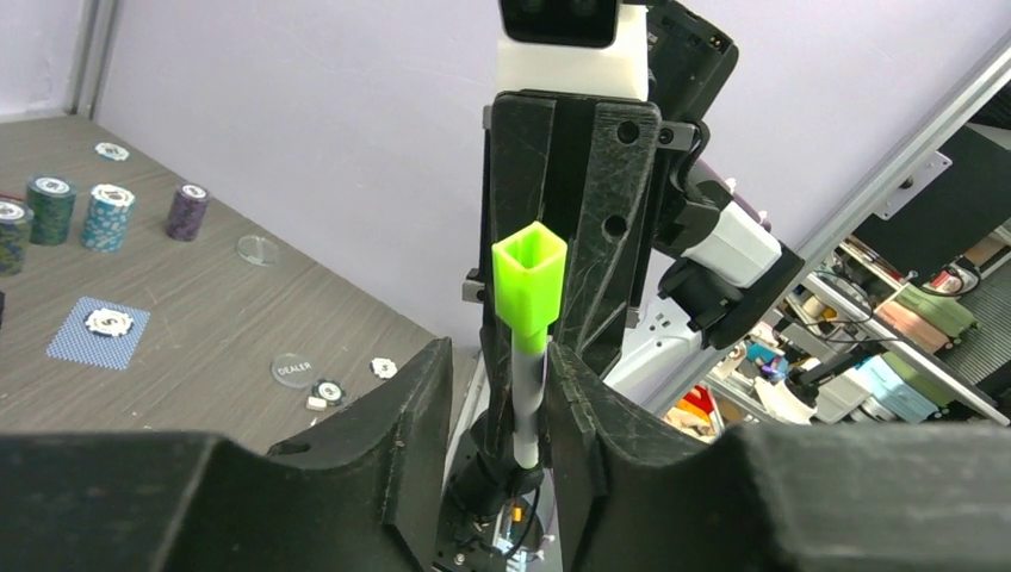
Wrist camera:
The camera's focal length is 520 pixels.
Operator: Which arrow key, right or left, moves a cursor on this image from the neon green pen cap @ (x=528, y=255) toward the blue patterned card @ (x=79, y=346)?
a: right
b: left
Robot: b
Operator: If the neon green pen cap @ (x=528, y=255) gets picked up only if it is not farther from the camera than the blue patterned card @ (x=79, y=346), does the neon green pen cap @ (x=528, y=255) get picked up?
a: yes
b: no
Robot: a
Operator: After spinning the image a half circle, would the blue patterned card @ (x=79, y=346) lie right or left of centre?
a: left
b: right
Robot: b
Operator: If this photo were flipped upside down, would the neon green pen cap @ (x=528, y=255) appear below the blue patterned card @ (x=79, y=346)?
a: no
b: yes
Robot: b
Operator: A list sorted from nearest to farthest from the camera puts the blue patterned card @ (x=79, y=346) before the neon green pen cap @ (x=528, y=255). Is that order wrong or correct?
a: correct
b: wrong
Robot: b
